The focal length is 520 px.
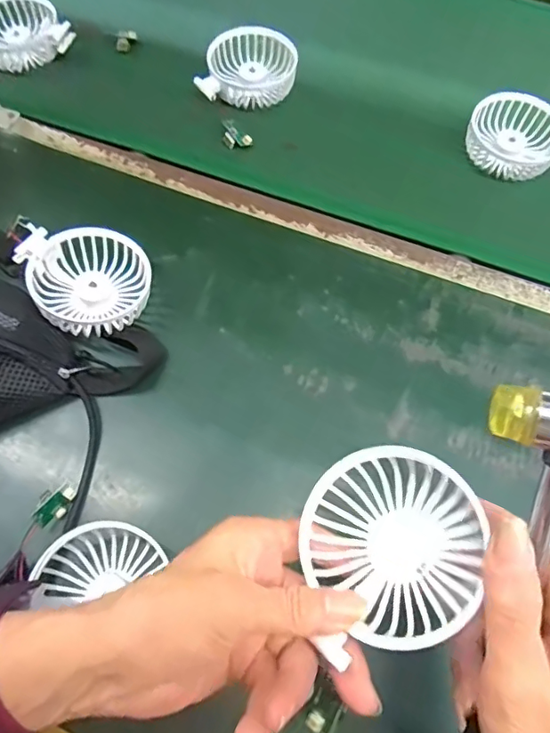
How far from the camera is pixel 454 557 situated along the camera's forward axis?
10.35 inches

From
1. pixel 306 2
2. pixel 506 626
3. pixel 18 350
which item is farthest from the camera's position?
pixel 306 2

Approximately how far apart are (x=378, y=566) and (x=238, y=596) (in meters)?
0.08

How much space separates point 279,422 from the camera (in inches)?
15.52

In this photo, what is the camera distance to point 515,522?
8.42 inches

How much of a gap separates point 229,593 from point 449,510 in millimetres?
123

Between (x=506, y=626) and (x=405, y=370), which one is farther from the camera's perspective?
(x=405, y=370)

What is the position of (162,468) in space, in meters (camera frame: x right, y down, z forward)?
(-0.083, 0.075, 0.382)

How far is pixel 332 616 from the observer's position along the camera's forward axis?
233mm

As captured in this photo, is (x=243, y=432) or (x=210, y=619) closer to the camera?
(x=210, y=619)

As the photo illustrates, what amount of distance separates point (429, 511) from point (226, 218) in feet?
1.01

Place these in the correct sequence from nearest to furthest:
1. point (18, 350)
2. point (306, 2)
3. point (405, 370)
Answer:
point (18, 350) < point (405, 370) < point (306, 2)

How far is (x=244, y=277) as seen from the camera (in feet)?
1.45

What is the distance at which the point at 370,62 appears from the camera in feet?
1.93

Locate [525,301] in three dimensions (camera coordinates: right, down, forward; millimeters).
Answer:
(212, -55, 438)

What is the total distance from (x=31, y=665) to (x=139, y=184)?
38.9cm

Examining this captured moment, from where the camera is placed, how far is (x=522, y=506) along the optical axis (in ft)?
1.20

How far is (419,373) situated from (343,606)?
0.713 feet

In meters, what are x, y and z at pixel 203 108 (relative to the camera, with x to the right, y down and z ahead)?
(-0.075, -0.269, 0.542)

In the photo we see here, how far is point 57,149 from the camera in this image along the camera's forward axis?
494 millimetres

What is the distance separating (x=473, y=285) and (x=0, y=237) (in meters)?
0.40

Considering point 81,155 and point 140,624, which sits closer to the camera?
point 140,624

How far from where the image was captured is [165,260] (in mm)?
442
